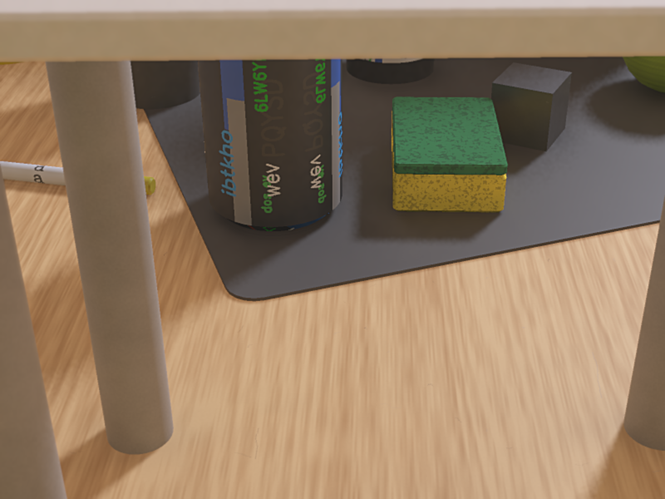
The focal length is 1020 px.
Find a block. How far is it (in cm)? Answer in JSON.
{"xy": [531, 105], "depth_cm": 58.0}
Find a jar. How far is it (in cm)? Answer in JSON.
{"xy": [273, 140], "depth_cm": 48.1}
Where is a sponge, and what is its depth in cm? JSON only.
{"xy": [447, 155], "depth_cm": 52.2}
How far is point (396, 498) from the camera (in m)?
0.357
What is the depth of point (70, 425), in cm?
39.2
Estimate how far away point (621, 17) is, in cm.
15.8
